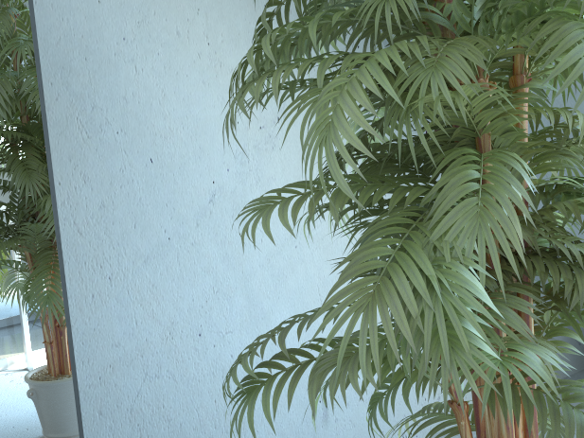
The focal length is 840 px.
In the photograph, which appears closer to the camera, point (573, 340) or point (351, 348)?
point (351, 348)

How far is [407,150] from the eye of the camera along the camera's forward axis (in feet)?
5.33

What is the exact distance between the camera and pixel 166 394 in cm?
235

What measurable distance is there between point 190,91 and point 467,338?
1.41 m

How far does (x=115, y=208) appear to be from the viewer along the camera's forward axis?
2231 millimetres

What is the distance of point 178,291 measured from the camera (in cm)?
236

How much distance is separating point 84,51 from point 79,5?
12 cm

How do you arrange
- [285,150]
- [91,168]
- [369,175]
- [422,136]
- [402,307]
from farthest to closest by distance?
1. [285,150]
2. [91,168]
3. [369,175]
4. [422,136]
5. [402,307]

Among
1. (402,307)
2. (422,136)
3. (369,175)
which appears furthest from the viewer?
(369,175)

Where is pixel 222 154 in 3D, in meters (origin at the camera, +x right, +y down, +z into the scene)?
(-0.20, -0.19, 2.44)

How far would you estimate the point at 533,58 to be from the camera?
1.55 m

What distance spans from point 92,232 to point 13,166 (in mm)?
271

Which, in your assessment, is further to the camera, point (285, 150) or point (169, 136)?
point (285, 150)

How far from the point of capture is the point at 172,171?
2337 millimetres

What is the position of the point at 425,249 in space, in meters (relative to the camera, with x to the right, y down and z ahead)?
(0.19, 0.04, 1.23)

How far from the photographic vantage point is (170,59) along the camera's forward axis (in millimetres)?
2320

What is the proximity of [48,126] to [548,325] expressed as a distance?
1290 millimetres

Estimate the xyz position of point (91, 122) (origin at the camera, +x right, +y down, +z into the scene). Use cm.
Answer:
(-53, -25, 218)

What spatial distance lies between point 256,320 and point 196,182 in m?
0.47

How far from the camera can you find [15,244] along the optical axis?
208cm

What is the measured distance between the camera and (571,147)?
5.65ft

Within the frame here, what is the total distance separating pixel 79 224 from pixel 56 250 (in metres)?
0.09

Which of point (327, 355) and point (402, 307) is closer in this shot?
point (402, 307)
